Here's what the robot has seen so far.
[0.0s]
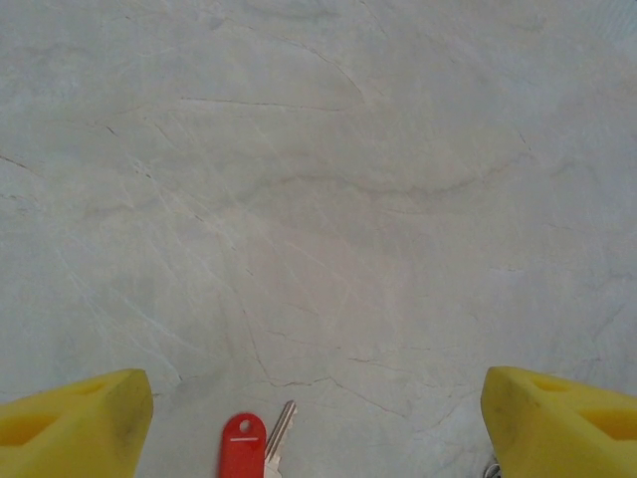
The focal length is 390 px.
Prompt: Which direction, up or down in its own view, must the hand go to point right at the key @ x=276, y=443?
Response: down

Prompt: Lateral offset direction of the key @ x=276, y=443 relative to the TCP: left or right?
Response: left

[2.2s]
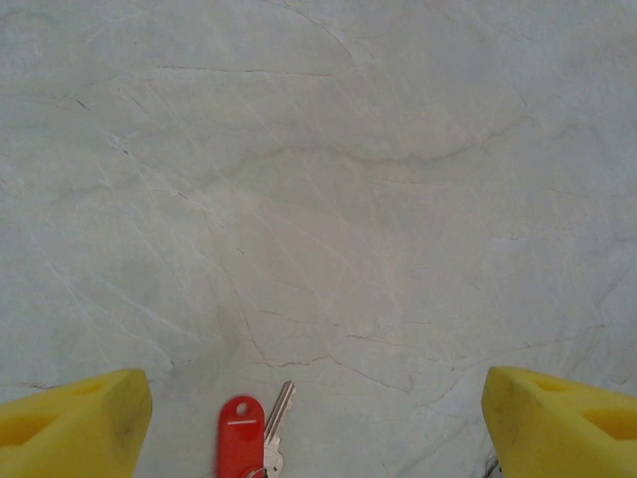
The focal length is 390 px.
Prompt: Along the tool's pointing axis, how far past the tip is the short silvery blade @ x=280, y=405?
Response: roughly 7.6 cm

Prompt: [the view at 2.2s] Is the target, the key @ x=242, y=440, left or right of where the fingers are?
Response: left

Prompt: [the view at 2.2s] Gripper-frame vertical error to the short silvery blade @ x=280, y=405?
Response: 9.3 cm down

